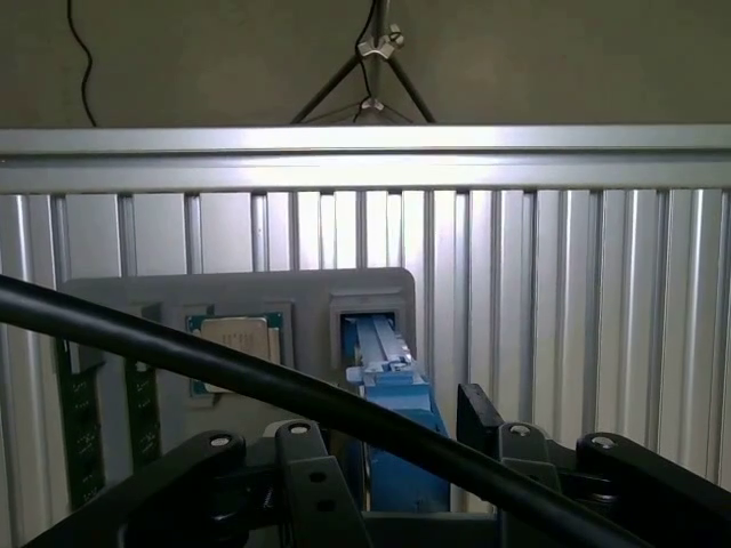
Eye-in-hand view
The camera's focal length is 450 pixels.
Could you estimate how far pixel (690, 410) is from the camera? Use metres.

It's about 0.278 m away.

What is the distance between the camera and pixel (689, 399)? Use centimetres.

27.8 cm from the camera.

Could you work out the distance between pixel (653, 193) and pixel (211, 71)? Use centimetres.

Just about 106.7 cm.

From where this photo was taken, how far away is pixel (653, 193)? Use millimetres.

That's 269 mm.

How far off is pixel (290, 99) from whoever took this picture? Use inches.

I'd estimate 42.4 in.

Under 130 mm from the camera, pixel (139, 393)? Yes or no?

no

